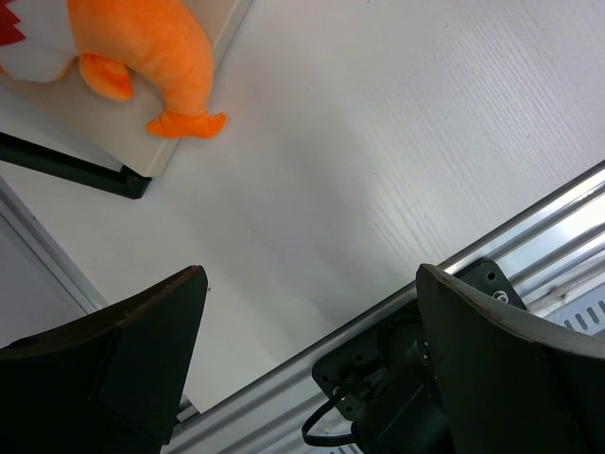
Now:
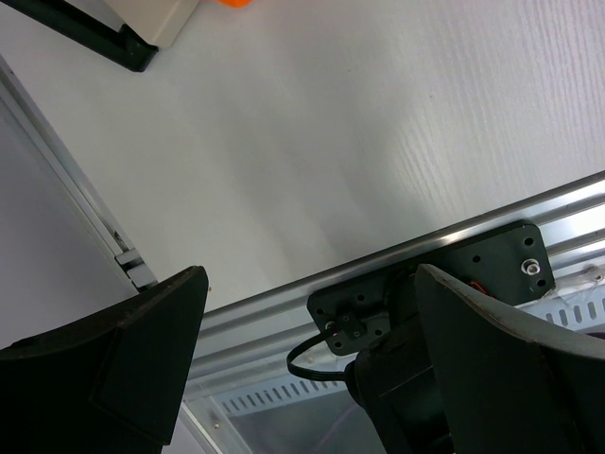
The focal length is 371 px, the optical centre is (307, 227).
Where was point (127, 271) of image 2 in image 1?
hidden
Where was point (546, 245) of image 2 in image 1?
[508, 277]
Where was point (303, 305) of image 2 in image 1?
[309, 375]
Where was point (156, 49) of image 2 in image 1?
[150, 179]
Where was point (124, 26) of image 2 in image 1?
[123, 166]
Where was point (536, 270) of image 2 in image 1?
[505, 300]
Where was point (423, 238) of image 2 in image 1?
[401, 292]
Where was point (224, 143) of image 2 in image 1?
[215, 242]
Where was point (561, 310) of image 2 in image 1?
hidden
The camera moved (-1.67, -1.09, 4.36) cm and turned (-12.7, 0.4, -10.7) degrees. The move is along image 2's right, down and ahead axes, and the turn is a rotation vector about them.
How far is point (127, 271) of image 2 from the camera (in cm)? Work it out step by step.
Match in image 1: hidden, so can't triangulate
Depth ≈ 38.3 cm
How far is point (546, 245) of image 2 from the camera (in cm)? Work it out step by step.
Match in image 1: (508, 277)
Lens distortion: small
With the camera's turn undone = (508, 277) rotated by (12.7, -0.4, 10.7) degrees = (497, 230)
Parallax in x = 497 - 546 = -49 px
Pixels from centre = 497 - 307 = 190 px
Depth = (focal length × move right - pixels from centre × move ahead) / parallax = (371 × (-1.67) - 190 × 4.36) / (-49) = (-619.57 - 828.4) / (-49) = -1447.97 / (-49) = 29.6 cm
